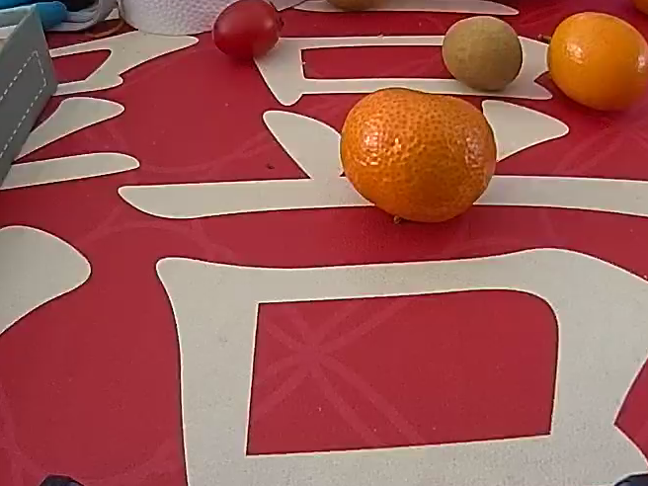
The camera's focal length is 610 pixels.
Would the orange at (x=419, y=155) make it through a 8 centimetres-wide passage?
yes

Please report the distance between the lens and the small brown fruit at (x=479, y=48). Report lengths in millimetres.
179 millimetres

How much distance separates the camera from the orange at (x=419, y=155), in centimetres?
13.2 centimetres

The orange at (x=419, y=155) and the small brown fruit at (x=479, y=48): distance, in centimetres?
7.3 centimetres

